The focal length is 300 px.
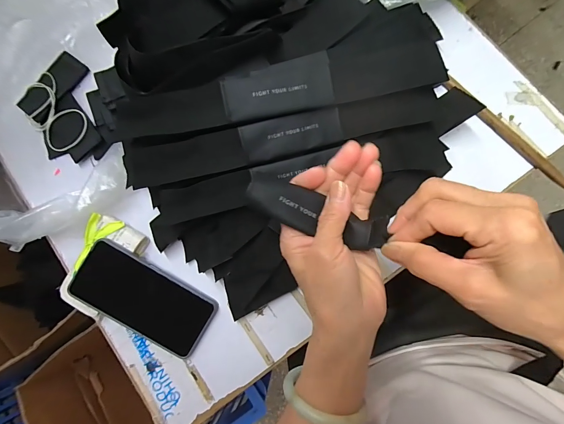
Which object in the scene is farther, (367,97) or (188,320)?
(188,320)

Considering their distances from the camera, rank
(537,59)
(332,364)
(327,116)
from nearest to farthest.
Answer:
(332,364) < (327,116) < (537,59)

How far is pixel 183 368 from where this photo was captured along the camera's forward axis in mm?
360

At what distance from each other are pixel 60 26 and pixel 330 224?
1.632 feet

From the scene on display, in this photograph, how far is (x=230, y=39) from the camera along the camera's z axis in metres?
0.30

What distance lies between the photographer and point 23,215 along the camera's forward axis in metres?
0.36

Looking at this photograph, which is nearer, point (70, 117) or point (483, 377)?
point (483, 377)

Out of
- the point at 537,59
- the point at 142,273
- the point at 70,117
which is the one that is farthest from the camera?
the point at 537,59

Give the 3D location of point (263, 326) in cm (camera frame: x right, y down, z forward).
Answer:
(-2.2, 14.0, 36.1)

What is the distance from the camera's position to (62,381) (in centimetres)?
79.0

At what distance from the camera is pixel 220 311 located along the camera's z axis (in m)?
0.37

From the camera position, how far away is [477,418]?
23.0 cm

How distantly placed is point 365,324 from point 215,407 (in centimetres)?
25.8

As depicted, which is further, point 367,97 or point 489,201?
point 367,97

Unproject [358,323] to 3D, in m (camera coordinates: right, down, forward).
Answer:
(0.053, 0.077, 0.205)

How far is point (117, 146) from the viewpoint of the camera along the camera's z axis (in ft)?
1.18

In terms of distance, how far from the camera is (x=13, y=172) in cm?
41.4

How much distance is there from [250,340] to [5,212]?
0.35 meters

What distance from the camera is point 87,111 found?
0.41 m

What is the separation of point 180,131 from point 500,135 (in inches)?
14.29

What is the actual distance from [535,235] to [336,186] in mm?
121

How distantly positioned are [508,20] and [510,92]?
102.1 cm

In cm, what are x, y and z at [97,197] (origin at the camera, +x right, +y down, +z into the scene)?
(-22.4, -1.7, 36.0)
